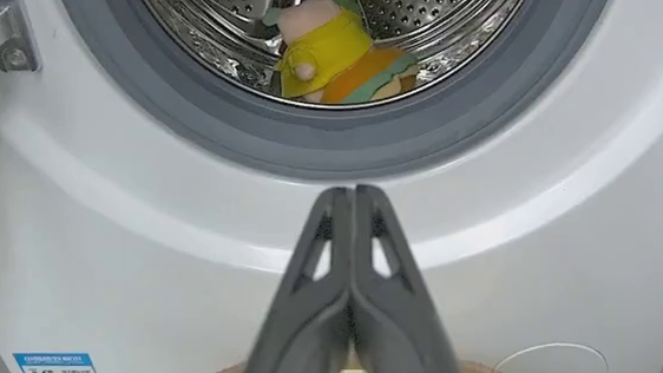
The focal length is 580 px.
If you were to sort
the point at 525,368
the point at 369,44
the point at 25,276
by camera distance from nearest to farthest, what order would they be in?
1. the point at 25,276
2. the point at 525,368
3. the point at 369,44

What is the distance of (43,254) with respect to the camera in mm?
451

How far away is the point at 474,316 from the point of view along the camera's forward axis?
483 mm

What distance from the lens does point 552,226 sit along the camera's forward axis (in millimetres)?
420

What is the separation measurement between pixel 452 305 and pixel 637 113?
206 millimetres

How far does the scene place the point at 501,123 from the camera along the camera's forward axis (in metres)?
0.391

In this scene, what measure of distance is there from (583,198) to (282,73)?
0.342m

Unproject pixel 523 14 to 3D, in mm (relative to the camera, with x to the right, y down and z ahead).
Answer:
(129, -116, 381)

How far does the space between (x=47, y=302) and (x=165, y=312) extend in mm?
95

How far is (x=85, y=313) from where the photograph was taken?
489mm

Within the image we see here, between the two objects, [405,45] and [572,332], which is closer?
[572,332]

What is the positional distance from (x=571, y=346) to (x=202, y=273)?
32.7 centimetres

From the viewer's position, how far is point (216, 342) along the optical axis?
50.8cm

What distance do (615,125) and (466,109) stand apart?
0.104m

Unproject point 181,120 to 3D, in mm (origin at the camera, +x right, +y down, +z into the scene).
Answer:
(-103, -44, 398)

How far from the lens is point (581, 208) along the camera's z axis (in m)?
0.408

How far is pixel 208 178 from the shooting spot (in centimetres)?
42.9

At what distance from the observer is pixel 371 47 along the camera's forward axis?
61.2cm

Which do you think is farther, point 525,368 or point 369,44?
point 369,44

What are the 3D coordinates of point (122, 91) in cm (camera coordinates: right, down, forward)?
(-14.0, -6.3, 39.0)

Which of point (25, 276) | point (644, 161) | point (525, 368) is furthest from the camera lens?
point (525, 368)

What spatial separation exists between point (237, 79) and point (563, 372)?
15.65 inches

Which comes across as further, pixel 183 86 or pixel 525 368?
pixel 525 368
